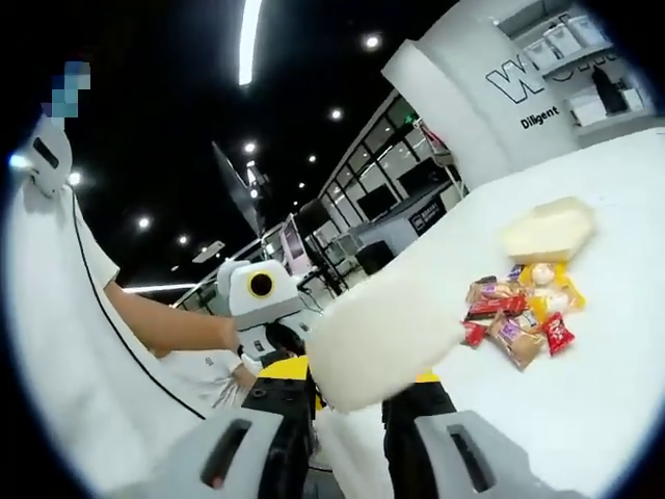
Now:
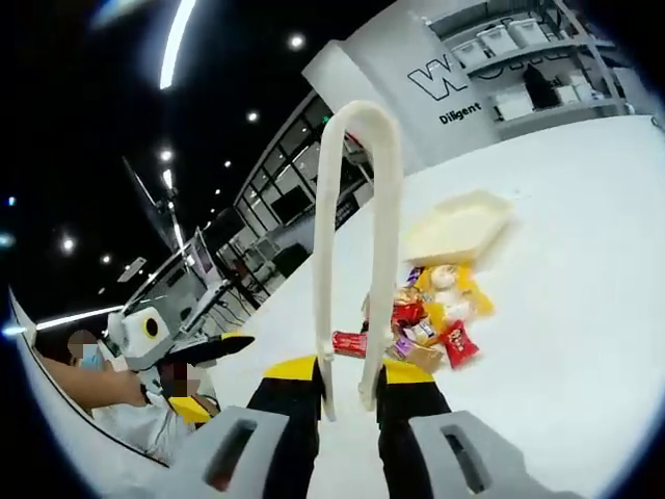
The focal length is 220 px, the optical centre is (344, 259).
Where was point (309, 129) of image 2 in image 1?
[392, 128]
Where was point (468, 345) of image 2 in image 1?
[566, 334]
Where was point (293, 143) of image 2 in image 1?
[377, 142]
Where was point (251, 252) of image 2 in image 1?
[334, 246]
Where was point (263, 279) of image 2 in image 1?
[343, 272]
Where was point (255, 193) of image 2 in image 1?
[338, 189]
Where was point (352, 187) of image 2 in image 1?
[438, 189]
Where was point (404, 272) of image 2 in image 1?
[504, 269]
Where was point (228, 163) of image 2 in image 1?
[312, 158]
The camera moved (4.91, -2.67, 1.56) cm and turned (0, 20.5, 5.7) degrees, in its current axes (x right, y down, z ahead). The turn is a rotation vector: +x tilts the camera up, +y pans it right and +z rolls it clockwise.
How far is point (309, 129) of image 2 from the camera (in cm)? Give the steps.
In image 1: (392, 128)
Lens distortion: too large to triangulate
Depth ≈ 343.7 cm
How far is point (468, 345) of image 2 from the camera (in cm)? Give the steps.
In image 1: (566, 334)
Lens distortion: too large to triangulate
Depth ≈ 16.7 cm
